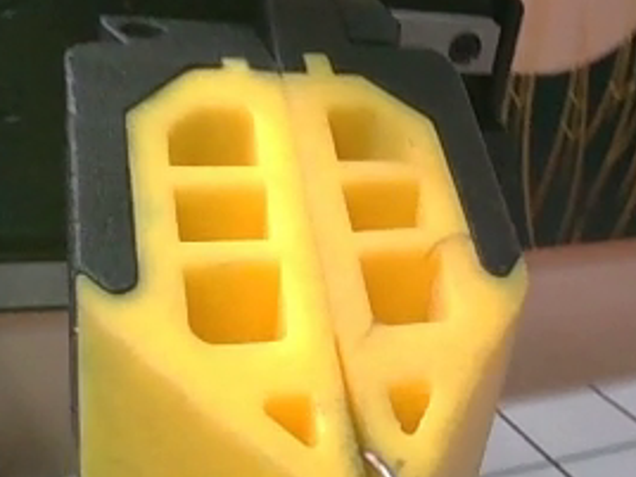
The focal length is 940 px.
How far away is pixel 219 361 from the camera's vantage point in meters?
0.094

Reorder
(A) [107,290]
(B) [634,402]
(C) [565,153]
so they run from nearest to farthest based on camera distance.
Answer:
(A) [107,290] → (B) [634,402] → (C) [565,153]

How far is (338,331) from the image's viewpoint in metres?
0.099

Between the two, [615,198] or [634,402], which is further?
[615,198]

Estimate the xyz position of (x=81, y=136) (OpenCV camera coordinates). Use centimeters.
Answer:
(-2.6, -1.1, 10.9)

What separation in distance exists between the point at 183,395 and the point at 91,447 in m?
0.016

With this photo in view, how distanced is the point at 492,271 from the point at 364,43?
40 millimetres

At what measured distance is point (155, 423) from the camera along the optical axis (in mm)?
94

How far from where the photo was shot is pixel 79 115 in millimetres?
111

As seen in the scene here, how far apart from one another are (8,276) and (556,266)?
75.6 centimetres

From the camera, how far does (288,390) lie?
0.093 meters

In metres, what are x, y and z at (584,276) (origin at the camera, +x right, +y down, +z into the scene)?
(0.255, 0.036, 0.872)

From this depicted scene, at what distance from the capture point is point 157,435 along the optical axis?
0.312 feet

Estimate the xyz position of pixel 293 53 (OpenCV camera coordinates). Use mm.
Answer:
(-3, -24, 125)

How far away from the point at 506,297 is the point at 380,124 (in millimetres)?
30

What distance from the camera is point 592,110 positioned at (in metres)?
0.833

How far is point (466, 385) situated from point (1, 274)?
0.289 feet

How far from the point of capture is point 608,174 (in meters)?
0.855

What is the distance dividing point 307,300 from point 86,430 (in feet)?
0.088

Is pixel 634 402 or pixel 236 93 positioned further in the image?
pixel 634 402

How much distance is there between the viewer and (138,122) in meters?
0.112

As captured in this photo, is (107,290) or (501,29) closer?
(107,290)

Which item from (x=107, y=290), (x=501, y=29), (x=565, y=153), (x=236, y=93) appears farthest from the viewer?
(x=565, y=153)
